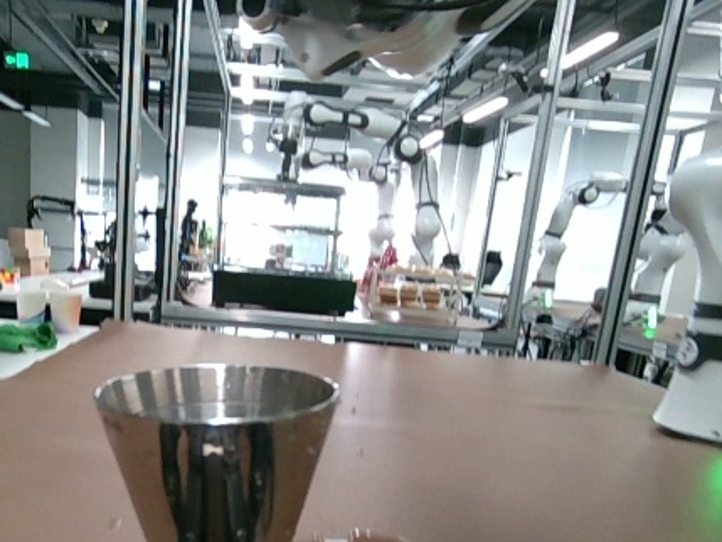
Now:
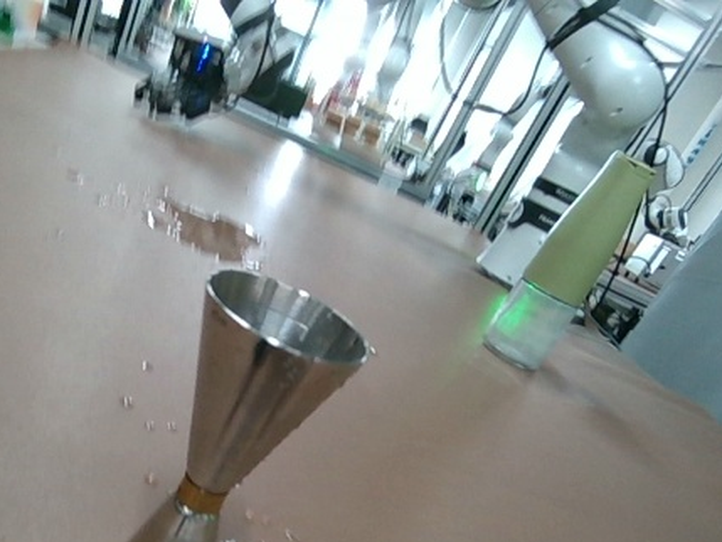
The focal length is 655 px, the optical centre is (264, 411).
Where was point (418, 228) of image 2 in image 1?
[555, 399]
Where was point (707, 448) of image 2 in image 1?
out of view
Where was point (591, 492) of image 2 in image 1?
out of view
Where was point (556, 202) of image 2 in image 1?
out of view
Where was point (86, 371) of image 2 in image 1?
out of view
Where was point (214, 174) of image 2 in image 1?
hidden
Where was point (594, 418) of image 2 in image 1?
out of view
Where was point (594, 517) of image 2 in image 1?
out of view
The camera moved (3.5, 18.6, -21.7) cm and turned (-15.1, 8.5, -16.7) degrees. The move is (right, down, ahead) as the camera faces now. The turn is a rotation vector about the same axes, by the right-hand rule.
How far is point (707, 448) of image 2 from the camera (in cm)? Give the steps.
Match in image 1: out of view, so can't triangulate
Depth by eye ≈ 76.7 cm
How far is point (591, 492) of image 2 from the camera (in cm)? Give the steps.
Match in image 1: out of view, so can't triangulate
Depth by eye ≈ 49.7 cm
